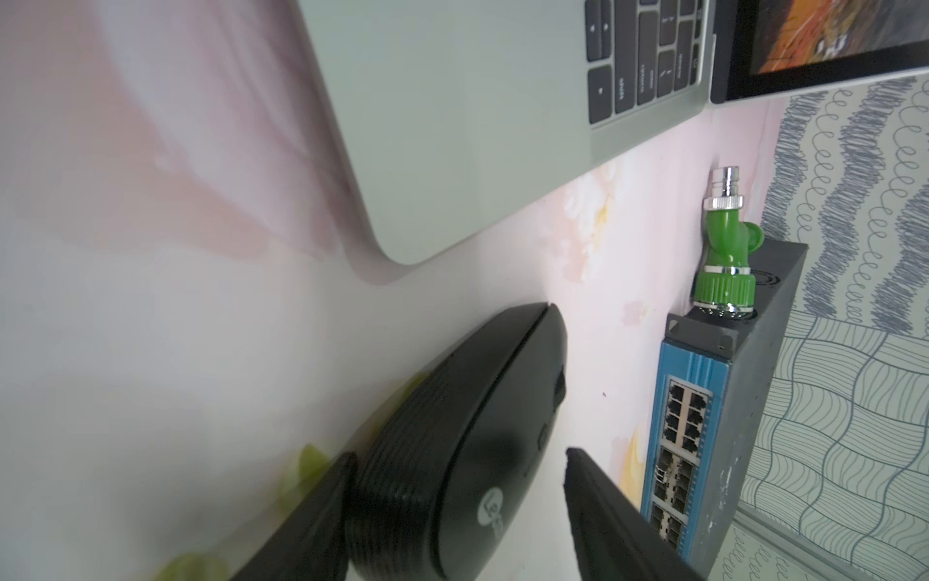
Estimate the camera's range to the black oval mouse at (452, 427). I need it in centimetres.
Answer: 8.2 cm from the camera.
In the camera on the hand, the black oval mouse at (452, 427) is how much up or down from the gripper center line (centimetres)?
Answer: Should be 2.1 cm up.
